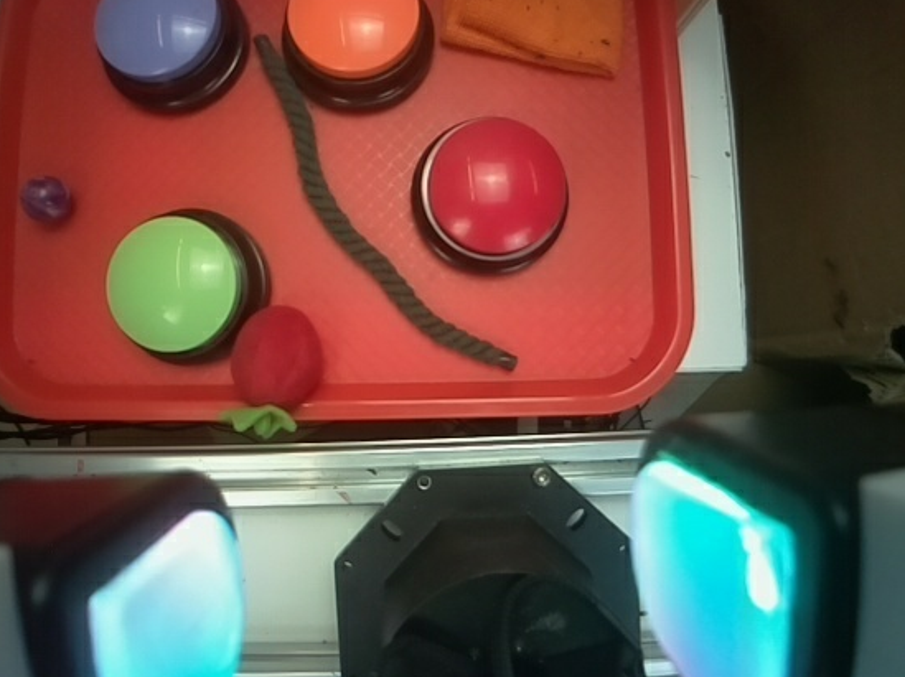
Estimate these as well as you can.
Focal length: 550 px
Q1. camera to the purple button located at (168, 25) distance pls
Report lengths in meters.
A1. ~0.276 meters

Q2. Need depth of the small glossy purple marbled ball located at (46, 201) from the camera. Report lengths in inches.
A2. ~11.2 inches

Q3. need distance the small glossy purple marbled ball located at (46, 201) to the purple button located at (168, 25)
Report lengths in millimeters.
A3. ~116 millimeters

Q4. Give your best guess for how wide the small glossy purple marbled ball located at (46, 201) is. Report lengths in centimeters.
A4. ~2.6 centimeters

